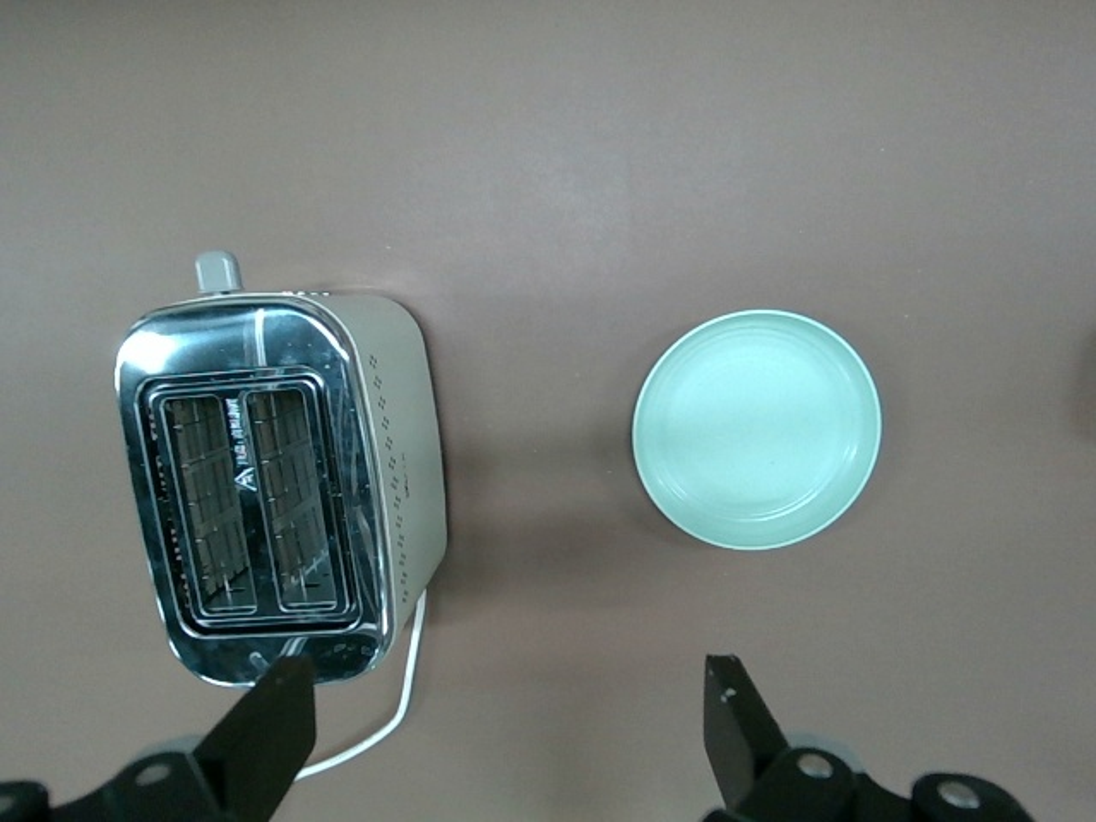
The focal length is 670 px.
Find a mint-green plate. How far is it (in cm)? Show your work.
Pixel: (759, 420)
Edge pixels: (634, 429), (881, 429)
Span in pixels = 881 - 634 = 247 px
Physical span ~ 19.9 cm
Distance from the camera = focal length * physical span / span in pixels = 670 * 19.9 / 247 = 54.0 cm
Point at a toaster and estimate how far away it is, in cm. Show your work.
Pixel: (279, 415)
Edge pixels: (258, 293), (322, 679)
Span in pixels = sqrt((322 - 258)**2 + (679 - 293)**2) = 391 px
Physical span ~ 24.3 cm
Distance from the camera = focal length * physical span / span in pixels = 670 * 24.3 / 391 = 41.6 cm
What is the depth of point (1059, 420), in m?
0.544
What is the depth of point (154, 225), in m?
0.553
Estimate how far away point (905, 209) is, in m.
0.520
